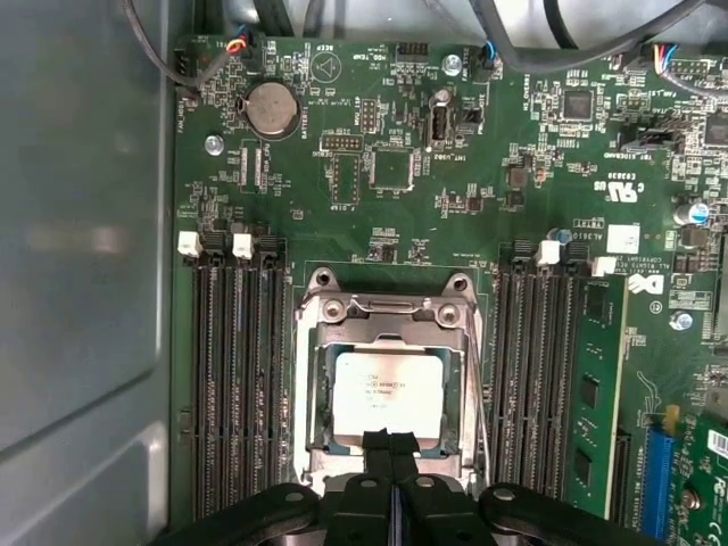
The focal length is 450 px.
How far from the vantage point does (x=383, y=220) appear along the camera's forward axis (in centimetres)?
18.7

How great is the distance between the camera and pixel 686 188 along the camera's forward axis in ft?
0.61

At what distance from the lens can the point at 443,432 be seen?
188mm

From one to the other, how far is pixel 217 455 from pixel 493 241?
14.8 centimetres

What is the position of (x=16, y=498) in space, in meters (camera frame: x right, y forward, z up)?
(-0.087, 0.111, -0.055)

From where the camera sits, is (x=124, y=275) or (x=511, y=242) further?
(x=511, y=242)

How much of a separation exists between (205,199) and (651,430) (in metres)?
0.21

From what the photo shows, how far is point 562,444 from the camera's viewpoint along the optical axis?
0.19 metres

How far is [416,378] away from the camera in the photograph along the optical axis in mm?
182

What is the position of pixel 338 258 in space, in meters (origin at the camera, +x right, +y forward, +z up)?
(-0.011, 0.188, 0.008)

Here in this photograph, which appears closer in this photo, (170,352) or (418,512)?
(418,512)

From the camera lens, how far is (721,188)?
18.5cm

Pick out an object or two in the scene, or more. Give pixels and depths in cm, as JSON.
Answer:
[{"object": "case wall", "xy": [80, 286], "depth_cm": 13.3}, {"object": "green memory stick", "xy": [592, 393], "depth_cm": 17.0}, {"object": "metal-framed socket", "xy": [387, 305], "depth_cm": 18.3}, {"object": "cpu", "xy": [387, 390], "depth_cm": 18.2}, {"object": "green motherboard", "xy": [387, 171], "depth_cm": 18.5}]

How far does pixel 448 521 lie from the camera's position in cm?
9.4

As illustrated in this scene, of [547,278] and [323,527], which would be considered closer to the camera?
[323,527]

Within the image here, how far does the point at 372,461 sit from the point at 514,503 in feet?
0.14

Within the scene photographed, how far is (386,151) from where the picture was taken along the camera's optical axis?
18.5 cm
